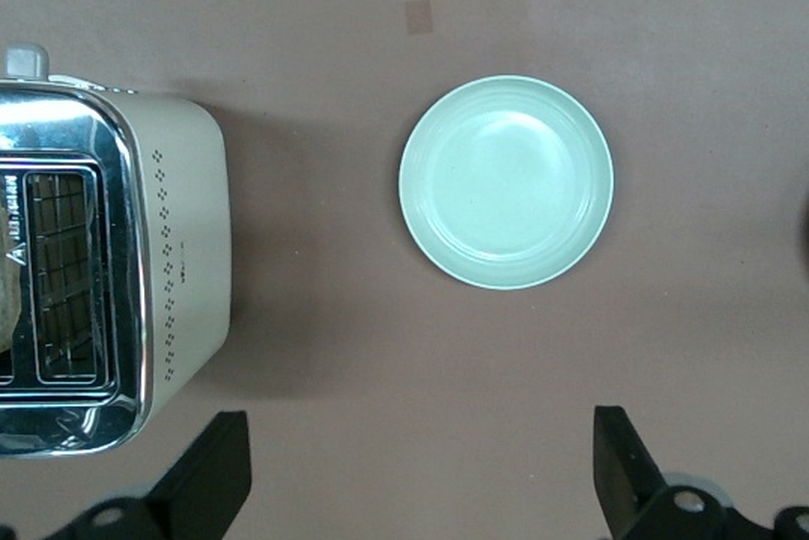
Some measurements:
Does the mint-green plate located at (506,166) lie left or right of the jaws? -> right
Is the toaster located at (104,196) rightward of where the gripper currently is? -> no
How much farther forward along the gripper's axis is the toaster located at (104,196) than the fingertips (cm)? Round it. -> about 21 centimeters
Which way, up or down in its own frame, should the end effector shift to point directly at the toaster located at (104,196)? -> up
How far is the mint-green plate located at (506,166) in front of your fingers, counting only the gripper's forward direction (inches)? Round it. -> about 16 inches
